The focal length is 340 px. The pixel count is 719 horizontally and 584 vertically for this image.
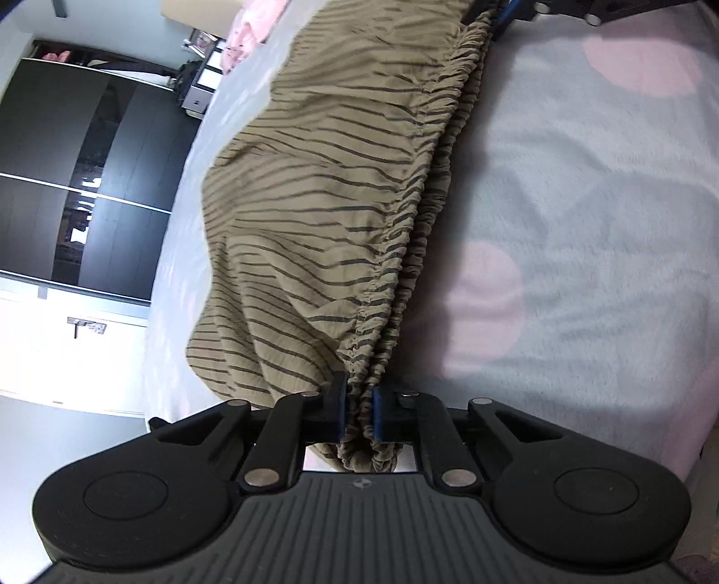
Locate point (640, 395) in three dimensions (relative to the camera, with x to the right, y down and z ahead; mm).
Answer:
(87, 30, 74)

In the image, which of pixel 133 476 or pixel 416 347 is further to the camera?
pixel 416 347

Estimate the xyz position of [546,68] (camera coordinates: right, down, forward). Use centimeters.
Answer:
(8.7, -10.8, 11.1)

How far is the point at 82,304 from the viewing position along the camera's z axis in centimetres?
179.0

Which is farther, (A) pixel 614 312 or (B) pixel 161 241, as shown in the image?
(B) pixel 161 241

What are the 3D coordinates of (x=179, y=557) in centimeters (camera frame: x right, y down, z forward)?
(-3.0, 4.2, 3.6)

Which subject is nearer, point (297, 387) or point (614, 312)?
point (614, 312)

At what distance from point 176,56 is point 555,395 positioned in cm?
265.5

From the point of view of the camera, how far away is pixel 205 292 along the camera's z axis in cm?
45.9

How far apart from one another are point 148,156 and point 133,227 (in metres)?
0.523

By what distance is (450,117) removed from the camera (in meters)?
0.144

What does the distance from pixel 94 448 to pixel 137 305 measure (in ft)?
3.657

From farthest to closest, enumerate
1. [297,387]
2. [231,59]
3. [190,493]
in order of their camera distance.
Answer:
[231,59]
[297,387]
[190,493]

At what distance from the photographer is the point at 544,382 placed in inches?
4.02

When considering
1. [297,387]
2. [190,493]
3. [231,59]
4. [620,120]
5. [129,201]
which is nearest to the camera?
[190,493]

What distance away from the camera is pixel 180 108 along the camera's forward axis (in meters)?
1.886

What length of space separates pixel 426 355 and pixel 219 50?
200.7cm

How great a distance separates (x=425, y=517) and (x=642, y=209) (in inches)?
4.46

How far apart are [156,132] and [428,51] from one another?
250.6cm

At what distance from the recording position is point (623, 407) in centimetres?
7.8

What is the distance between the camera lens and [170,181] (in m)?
2.036

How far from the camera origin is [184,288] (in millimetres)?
620

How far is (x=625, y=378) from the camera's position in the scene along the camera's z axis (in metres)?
0.080
